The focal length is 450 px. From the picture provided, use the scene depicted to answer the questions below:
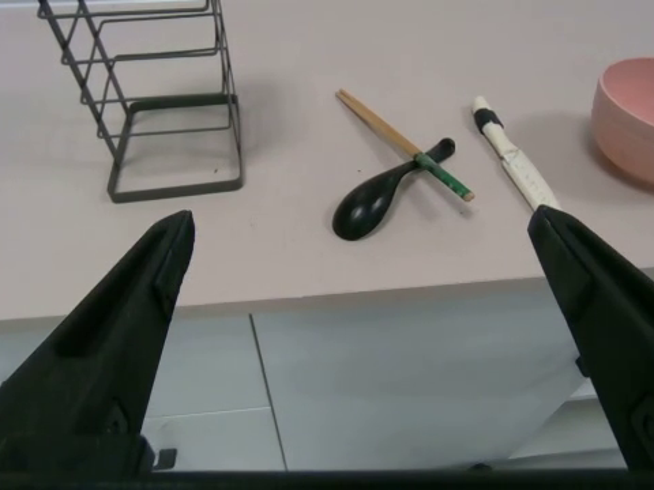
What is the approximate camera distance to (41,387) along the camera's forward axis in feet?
0.23

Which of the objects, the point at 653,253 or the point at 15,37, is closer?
the point at 653,253

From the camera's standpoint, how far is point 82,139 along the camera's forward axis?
0.46 m

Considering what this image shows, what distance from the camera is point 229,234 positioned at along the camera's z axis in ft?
1.18

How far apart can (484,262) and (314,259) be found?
0.13 meters

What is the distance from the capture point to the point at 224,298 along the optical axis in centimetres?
31.3

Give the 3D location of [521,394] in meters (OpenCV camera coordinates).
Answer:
(0.235, 0.181, 0.530)

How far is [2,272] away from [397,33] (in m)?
0.58

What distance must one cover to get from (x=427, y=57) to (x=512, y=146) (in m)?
0.23

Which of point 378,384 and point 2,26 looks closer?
point 378,384

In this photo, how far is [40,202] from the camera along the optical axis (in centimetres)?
39.2

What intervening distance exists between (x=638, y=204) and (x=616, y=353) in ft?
1.21

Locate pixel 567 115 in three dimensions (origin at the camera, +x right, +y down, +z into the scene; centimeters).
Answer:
(26.7, -14.5, 48.9)

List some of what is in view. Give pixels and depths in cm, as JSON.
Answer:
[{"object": "white knife", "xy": [519, 159], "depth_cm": 41.1}, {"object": "black spoon", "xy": [369, 207], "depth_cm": 34.9}, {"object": "chopsticks", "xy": [398, 138], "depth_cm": 42.6}]

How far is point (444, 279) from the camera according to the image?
12.73 inches

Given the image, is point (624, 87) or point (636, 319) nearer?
point (636, 319)

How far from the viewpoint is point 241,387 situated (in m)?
0.43

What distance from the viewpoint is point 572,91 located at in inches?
20.74
